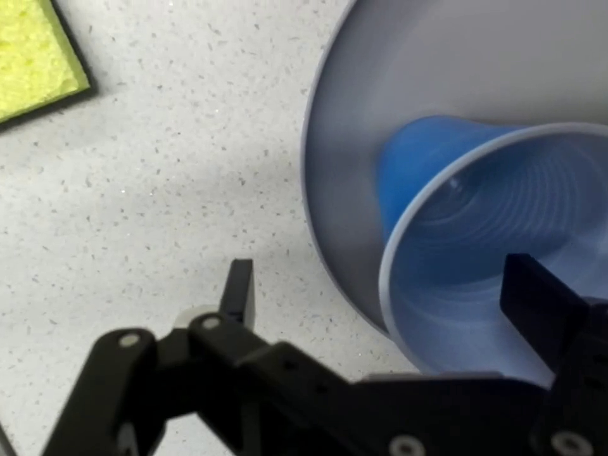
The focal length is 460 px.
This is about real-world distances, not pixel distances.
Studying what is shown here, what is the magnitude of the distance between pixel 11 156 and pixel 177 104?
91mm

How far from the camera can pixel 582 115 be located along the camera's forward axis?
0.818ft

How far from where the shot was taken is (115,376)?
9.5 centimetres

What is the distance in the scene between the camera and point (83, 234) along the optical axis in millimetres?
254

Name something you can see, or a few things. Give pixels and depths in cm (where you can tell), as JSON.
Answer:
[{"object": "blue cup", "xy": [411, 158]}, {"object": "worktop", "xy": [185, 190], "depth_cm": 24.9}, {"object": "gray plate", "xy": [341, 209], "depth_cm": 25.7}]

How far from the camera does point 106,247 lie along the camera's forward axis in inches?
10.16

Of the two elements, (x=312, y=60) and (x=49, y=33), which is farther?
(x=312, y=60)

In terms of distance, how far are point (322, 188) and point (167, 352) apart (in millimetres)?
155

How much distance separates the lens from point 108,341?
106 mm

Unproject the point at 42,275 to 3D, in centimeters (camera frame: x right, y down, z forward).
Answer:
(-15.0, 2.7, 26.2)

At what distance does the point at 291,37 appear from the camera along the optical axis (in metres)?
0.225

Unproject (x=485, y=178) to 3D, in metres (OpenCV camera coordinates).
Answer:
(0.096, -0.026, 0.249)

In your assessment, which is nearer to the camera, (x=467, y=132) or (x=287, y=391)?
(x=287, y=391)

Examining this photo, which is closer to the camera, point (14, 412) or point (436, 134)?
point (436, 134)

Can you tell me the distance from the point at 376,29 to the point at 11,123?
0.187 meters

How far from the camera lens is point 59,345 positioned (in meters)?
0.280

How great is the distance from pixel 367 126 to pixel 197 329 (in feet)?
0.533

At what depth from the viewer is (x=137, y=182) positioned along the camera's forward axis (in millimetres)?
246
